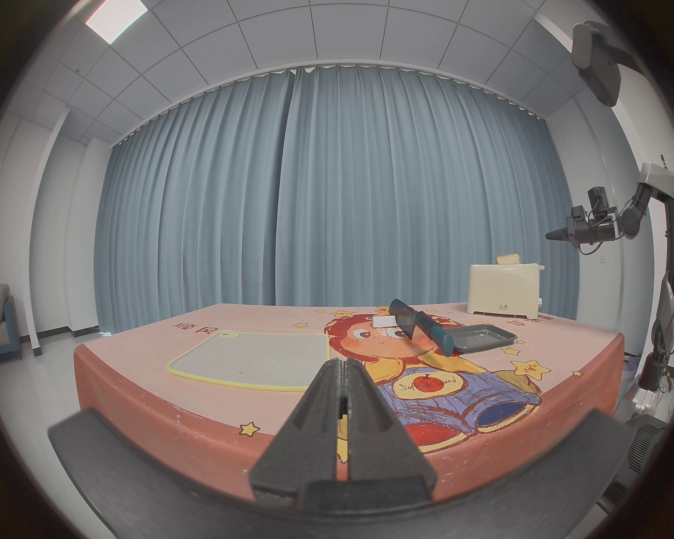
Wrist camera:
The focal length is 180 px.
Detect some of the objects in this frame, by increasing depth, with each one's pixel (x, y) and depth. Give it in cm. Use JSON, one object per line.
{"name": "white cutting board", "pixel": [273, 361], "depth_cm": 25.8}
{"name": "dark gray tray", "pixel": [469, 339], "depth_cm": 29.9}
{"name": "knife with teal handle", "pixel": [407, 318], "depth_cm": 36.3}
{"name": "small white block", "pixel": [386, 321], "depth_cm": 43.5}

